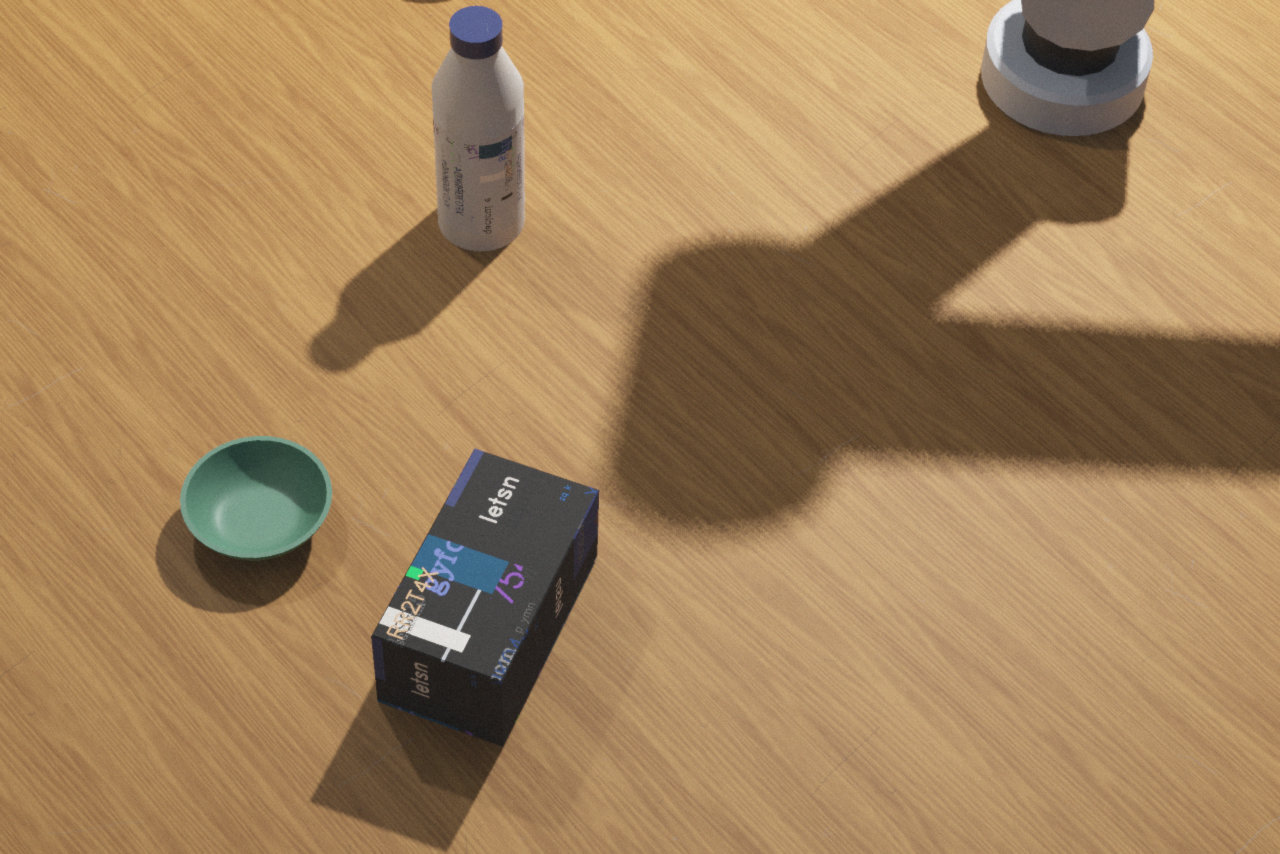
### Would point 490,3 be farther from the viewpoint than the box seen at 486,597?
Yes.

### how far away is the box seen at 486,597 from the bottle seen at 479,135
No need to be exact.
Around 1 foot, point to point.

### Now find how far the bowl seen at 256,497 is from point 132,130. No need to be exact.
That's roughly 1 foot.

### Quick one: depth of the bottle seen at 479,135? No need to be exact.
It's 5 feet away.

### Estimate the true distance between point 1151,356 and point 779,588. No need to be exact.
I get 1 foot.

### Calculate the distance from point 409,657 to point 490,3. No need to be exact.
roughly 2 feet

